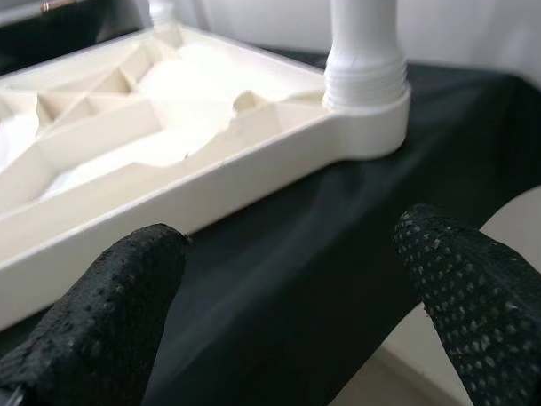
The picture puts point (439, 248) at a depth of 8.1 cm.
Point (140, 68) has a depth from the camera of 44.9 cm.
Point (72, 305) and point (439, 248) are 7.4 cm apart.
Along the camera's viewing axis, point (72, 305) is 6.1 cm out.
